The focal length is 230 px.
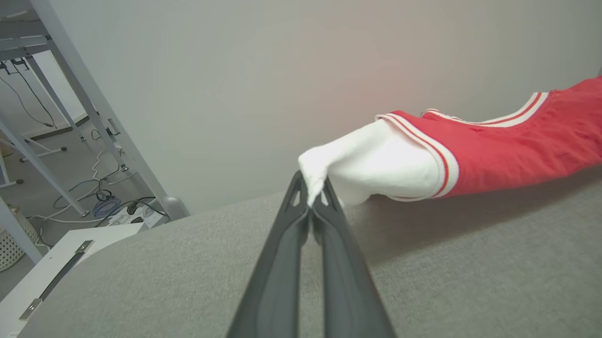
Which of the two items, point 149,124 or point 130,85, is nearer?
point 130,85

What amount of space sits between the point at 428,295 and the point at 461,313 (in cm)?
2.2

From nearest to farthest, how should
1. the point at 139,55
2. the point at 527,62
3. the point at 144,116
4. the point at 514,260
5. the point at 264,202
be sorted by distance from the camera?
the point at 514,260
the point at 264,202
the point at 139,55
the point at 144,116
the point at 527,62

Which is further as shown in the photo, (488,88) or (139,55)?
(488,88)

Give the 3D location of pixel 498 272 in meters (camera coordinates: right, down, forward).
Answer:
(0.154, 0.087, 0.171)

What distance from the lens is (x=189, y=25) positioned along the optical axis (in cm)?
37.5

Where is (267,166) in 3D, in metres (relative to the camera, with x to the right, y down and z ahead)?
(-0.080, 0.012, 0.554)

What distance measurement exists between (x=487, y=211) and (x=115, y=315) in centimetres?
37.2

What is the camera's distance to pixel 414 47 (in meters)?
0.45

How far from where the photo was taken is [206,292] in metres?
0.21

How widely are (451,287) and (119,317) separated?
0.949 ft

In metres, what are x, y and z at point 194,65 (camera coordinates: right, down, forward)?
(-0.192, -0.175, 0.409)

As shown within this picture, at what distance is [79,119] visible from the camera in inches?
84.12

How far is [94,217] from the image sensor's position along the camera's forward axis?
94.7cm

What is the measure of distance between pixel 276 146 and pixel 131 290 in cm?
36.5

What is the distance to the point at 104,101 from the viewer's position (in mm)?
418

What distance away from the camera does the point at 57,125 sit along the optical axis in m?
2.03

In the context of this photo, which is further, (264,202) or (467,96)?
(467,96)

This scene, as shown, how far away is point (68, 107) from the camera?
6.690ft

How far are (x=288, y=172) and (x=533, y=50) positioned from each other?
0.64m

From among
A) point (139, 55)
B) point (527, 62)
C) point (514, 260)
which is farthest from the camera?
point (527, 62)

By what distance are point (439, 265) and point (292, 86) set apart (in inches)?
15.16

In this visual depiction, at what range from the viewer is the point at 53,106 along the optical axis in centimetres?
188.0
